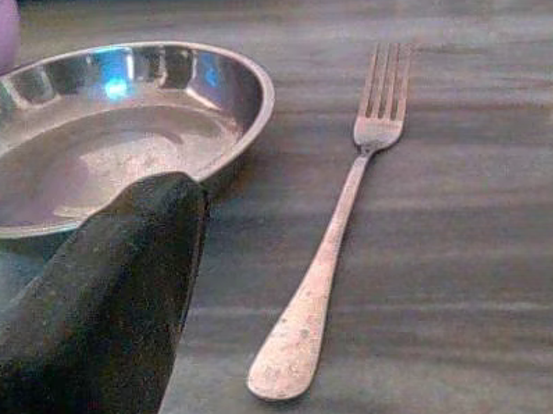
estimated depth of the spot at pixel 538,15 (cm): 36.4
the spot at pixel 81,145 observed depth (cm): 27.2
d(the spot at pixel 300,99, the spot at pixel 448,284) (cm): 14.6
shallower of the spot at pixel 423,197 and the spot at pixel 114,234: spot at pixel 114,234
the spot at pixel 300,99 vs the spot at pixel 448,284 nearer camera: spot at pixel 448,284
the spot at pixel 264,286 observed depth (cm): 19.7
true distance the spot at pixel 114,234 to the spot at pixel 423,197 (cm): 16.9
